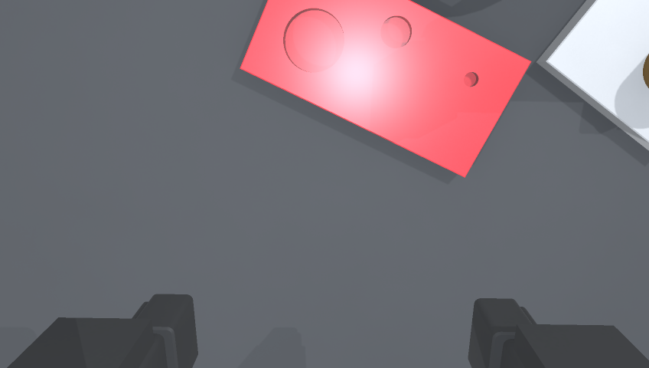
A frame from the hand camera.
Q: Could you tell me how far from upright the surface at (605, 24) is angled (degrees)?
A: 90
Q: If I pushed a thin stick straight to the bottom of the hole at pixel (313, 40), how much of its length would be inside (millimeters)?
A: 7
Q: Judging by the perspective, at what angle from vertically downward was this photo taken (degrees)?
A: 14
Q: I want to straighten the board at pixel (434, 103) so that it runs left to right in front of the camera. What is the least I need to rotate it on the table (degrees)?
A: 25
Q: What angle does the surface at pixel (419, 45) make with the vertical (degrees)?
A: 90
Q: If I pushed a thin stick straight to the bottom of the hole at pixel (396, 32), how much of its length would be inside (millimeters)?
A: 6
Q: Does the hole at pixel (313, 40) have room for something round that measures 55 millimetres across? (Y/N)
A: N.
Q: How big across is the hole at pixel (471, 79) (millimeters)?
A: 7
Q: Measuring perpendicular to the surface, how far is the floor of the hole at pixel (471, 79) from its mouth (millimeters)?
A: 4
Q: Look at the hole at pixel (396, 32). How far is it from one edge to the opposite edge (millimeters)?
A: 14
